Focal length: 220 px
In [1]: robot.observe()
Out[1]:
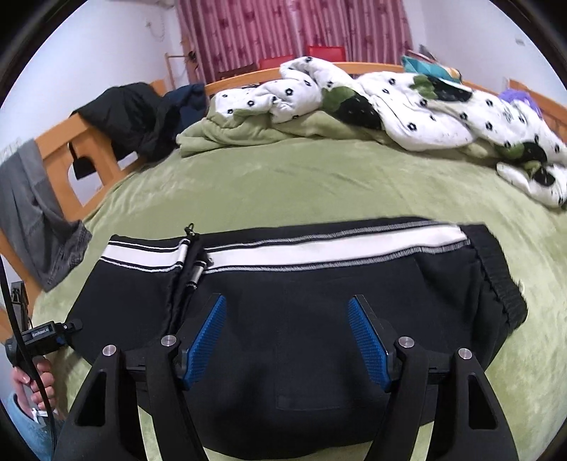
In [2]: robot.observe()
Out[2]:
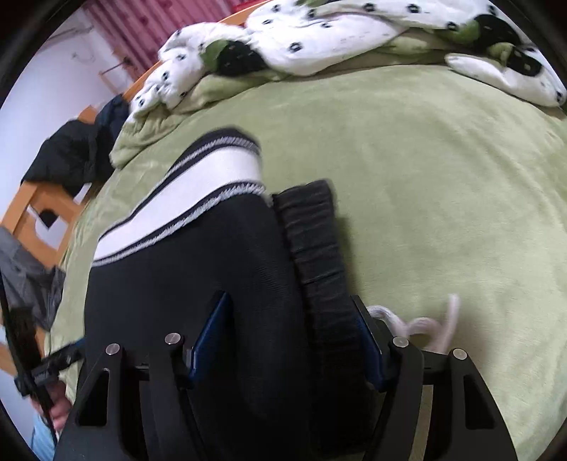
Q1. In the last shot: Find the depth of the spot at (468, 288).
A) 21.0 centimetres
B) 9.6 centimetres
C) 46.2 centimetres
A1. B)

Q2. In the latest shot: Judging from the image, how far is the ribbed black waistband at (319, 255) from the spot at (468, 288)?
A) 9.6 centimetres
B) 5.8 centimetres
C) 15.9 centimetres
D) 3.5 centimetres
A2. A)

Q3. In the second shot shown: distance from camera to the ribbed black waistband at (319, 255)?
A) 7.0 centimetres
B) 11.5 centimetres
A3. B)

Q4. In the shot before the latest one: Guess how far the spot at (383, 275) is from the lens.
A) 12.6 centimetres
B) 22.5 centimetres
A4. B)

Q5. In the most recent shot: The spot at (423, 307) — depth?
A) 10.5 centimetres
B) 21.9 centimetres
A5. A)

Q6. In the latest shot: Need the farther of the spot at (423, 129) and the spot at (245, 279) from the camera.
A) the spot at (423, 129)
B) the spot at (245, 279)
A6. A)

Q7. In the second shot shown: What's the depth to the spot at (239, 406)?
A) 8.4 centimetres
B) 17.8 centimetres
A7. A)

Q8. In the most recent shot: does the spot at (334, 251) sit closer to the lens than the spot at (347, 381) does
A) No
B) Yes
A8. A)

